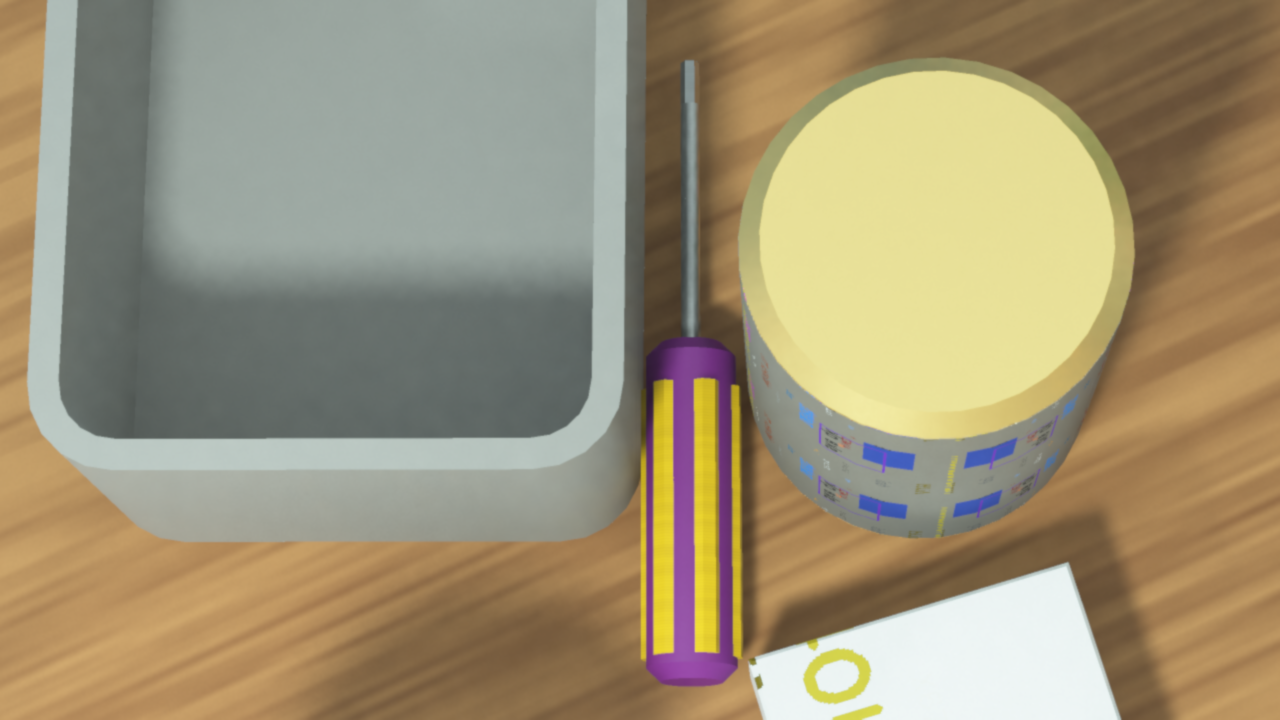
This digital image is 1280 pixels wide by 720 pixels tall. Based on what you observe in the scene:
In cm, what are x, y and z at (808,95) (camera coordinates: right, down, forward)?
(3.8, -5.9, 73.9)

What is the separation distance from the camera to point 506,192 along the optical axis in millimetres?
734

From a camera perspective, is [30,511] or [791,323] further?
[30,511]

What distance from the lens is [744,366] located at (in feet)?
2.378

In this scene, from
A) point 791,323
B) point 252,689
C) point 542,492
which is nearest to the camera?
point 791,323

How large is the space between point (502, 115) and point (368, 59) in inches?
1.31

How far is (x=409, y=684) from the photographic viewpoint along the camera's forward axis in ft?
2.336

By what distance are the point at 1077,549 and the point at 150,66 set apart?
23.3 centimetres

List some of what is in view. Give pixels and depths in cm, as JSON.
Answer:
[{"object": "can", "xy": [930, 293], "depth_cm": 61.3}]

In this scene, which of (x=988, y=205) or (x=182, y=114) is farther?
(x=182, y=114)

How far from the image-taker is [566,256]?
730 mm

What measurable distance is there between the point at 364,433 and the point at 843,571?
0.109 metres

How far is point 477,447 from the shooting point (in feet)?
2.114

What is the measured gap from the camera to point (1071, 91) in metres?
0.736

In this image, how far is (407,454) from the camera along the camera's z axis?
64.5cm

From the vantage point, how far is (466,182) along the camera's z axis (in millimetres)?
735

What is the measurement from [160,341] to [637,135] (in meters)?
0.117

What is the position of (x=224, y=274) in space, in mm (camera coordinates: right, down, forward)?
(-92, -19, 732)
